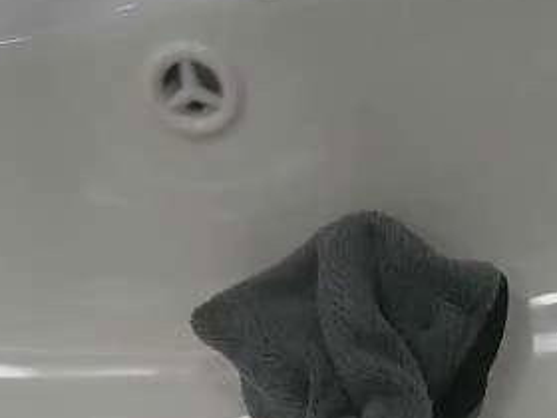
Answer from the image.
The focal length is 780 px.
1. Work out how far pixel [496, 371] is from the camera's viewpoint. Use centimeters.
22 cm.
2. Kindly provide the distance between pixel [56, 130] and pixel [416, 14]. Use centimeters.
12 cm.
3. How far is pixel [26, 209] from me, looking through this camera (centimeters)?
27 cm.
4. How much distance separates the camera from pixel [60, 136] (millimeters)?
257 mm.
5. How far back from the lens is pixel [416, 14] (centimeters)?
21 cm.
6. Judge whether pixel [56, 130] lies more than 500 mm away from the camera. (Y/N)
N.
